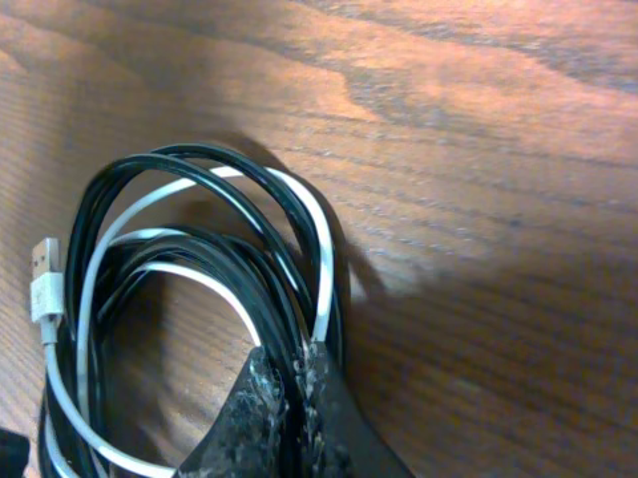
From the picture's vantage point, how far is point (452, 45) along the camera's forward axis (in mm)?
103

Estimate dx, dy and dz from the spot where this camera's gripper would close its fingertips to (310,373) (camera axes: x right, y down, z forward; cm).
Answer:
(0.7, -0.7, -0.8)

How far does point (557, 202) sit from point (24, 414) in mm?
192

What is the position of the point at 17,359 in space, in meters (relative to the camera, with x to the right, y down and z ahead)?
(-0.122, 0.049, 0.164)

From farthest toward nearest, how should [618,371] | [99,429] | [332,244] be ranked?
[99,429], [332,244], [618,371]

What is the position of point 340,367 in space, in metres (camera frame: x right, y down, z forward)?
(0.005, 0.030, 0.102)

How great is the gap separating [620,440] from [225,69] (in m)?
0.13

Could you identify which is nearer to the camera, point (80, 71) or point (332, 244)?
point (332, 244)

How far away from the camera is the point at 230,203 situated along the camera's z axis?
11.3cm

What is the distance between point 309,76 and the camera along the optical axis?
0.389 feet

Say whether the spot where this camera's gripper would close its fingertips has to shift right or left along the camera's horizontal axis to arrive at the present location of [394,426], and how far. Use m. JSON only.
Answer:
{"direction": "right", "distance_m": 0.026}

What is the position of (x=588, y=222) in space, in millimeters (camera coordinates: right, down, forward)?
(52, -3, 88)

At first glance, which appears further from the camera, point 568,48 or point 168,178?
point 168,178

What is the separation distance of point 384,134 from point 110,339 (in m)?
0.11

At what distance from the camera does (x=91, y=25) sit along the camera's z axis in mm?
165

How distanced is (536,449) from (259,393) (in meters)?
0.06

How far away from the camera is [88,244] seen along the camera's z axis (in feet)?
0.42

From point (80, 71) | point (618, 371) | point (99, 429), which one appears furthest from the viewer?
point (80, 71)

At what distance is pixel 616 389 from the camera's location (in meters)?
0.08

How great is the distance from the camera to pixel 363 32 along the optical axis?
11.3cm

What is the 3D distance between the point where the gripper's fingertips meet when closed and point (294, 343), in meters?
0.01

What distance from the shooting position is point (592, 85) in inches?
3.56

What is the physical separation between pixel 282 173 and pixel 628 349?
0.08 m

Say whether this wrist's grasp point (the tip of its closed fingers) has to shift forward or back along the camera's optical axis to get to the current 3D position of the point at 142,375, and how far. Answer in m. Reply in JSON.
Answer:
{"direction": "forward", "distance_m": 0.039}

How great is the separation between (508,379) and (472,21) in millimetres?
79

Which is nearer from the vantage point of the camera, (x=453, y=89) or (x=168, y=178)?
(x=453, y=89)

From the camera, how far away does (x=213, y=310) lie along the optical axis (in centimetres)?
12.4
